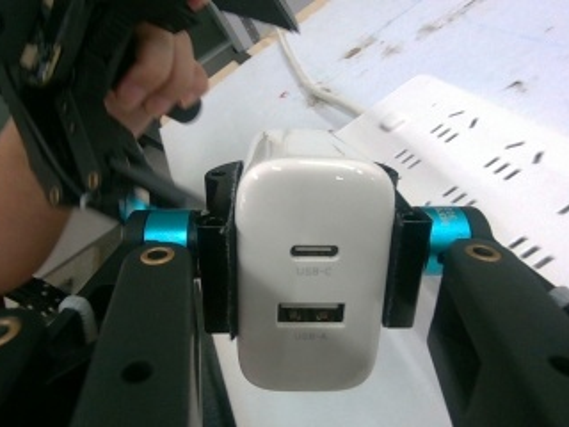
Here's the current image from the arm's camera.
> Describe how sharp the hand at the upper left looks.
Slightly blurry
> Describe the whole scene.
A black gripper with bright blue parts holds a white charger with a USB-C port above a USB-A port. Behind it is a pale, marked work surface with a white sheet bearing short dark dashes and a white cable. A person's hand is at the upper left, next to black mechanical parts.
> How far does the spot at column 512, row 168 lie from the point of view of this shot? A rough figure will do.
0.19 m
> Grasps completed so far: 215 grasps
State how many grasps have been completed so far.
215 grasps have been completed so far.
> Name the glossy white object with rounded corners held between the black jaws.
A USB charger
